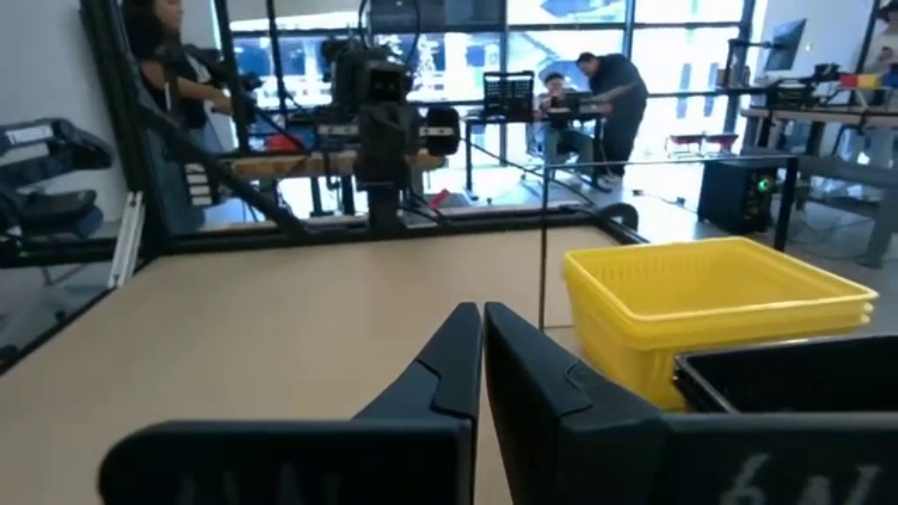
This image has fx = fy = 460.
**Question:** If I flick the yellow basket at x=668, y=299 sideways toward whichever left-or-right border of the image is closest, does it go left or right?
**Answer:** Right.

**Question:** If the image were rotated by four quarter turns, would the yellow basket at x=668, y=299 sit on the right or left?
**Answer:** Right.

